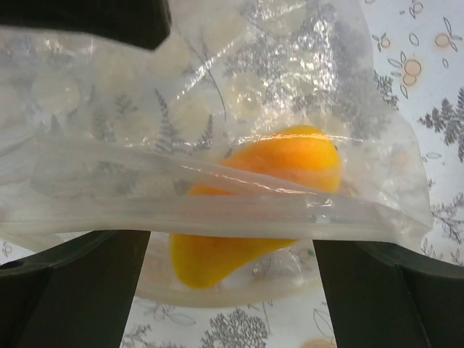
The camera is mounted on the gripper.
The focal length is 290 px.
- axial distance tip to the bag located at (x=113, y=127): 79 millimeters
- the bag left-right relation to gripper: left
